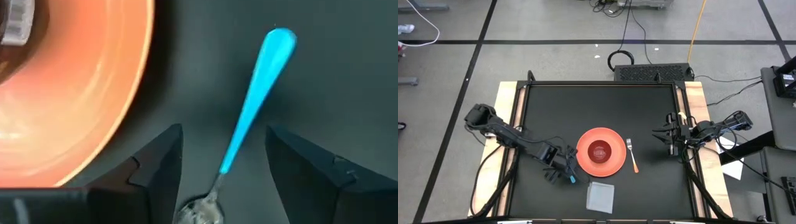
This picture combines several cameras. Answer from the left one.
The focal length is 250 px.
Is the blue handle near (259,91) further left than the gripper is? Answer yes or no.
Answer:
No
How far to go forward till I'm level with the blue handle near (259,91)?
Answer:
6.1 cm
